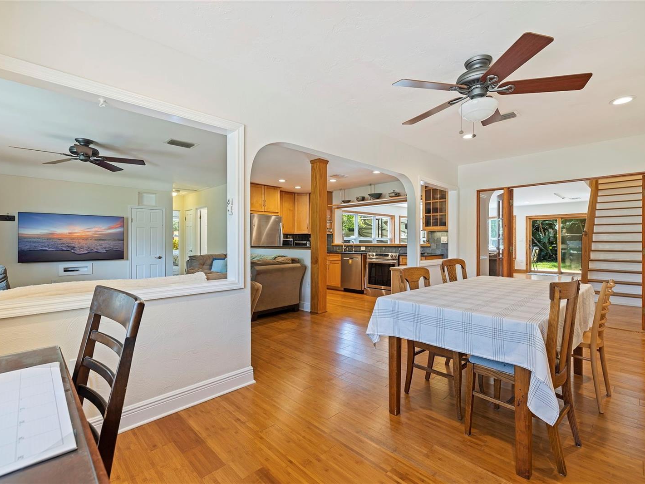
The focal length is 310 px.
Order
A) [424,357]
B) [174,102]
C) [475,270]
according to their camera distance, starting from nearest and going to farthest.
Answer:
[174,102] → [424,357] → [475,270]

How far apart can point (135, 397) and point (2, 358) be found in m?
1.04

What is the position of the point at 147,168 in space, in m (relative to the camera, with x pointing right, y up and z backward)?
(-3.12, 1.32, -5.62)

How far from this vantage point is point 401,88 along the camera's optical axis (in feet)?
8.66

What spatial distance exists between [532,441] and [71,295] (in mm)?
2660

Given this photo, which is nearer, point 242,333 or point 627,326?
point 242,333

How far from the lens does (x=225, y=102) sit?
2.36 m

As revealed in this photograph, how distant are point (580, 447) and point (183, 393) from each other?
7.95 ft

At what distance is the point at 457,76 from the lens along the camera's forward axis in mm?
2431

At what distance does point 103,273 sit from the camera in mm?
6249

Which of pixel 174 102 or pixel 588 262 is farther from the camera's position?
pixel 588 262

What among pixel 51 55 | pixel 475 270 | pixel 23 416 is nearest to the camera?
pixel 23 416

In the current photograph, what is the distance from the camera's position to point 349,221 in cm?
834

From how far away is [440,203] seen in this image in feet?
18.7

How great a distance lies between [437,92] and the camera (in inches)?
105

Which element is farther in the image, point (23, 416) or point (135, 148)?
point (135, 148)

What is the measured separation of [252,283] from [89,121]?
2.51 meters

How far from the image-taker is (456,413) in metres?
1.99

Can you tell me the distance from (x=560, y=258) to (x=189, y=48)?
10.6 m

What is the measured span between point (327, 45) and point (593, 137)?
384 cm

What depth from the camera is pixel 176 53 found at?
2.13 metres

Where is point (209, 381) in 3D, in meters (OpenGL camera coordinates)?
(-0.82, -1.01, -2.27)

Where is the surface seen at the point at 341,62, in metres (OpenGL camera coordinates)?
(0.14, 1.33, -2.28)
